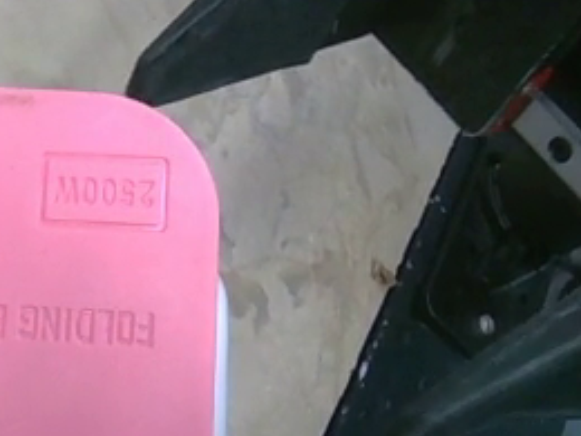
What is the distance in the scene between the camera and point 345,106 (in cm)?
51.1

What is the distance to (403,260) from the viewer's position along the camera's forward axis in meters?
0.501

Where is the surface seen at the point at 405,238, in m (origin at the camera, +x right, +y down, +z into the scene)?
(0.055, 0.011, 0.509)

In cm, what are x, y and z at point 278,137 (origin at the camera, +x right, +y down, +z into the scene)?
(-0.8, -3.7, 47.5)

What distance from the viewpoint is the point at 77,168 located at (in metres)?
0.108

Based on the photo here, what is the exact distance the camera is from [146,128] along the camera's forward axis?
112mm

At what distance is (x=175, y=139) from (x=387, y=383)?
0.368 metres

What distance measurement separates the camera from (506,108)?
0.805 ft

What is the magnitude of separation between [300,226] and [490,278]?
0.358ft

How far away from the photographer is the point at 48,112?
4.31 inches

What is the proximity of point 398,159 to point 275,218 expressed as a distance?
0.096 m

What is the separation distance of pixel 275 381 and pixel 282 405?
0.011 meters

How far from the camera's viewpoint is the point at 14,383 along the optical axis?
9.9 centimetres

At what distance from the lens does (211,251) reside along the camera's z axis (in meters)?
0.109

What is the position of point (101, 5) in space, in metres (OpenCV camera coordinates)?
(-0.084, -0.093, 0.431)

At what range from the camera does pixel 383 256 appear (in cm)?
49.5

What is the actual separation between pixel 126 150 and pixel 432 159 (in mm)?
442

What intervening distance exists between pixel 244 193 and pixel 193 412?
0.347 m
